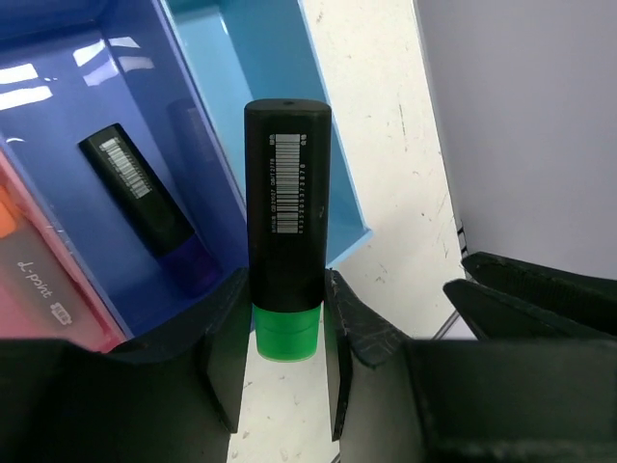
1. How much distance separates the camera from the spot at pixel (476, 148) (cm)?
44.7
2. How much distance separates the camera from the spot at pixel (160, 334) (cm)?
8.4
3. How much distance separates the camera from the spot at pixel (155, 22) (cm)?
15.3
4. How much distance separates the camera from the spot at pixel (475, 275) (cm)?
17.9
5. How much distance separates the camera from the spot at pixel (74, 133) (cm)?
19.2
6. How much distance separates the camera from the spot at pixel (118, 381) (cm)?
4.8
